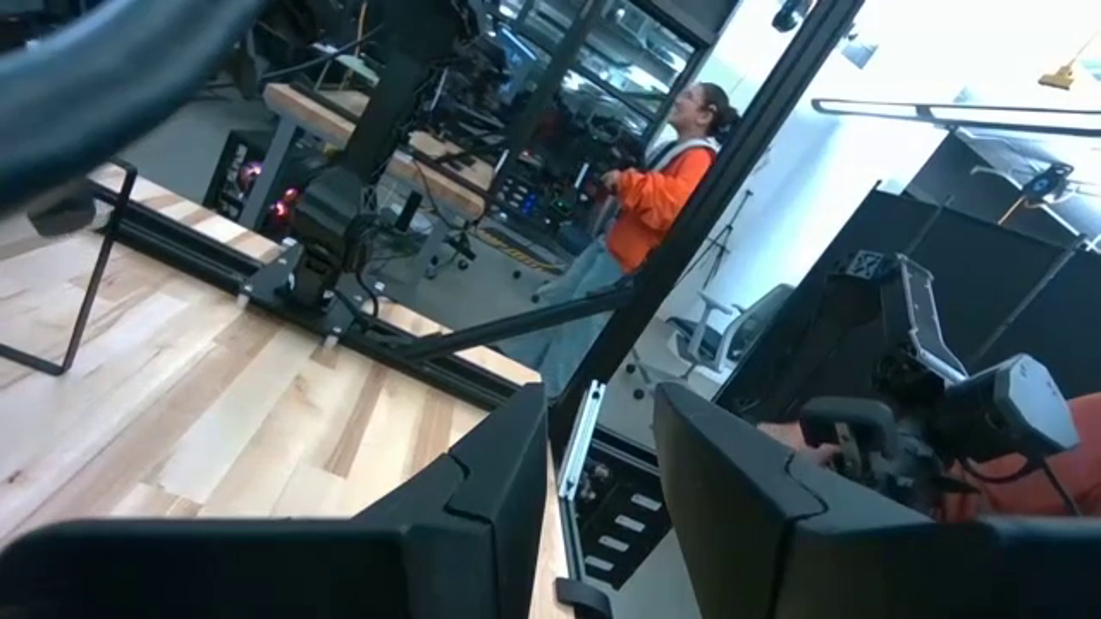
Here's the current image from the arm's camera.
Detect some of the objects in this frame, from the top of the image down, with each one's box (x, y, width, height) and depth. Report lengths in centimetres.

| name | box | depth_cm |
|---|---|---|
| wooden workbench | [0, 181, 573, 436] | 46.9 |
| black partition panel | [910, 210, 155, 161] | 198.1 |
| black partition panel | [981, 251, 120, 146] | 168.0 |
| gray office chair | [624, 284, 169, 115] | 350.2 |

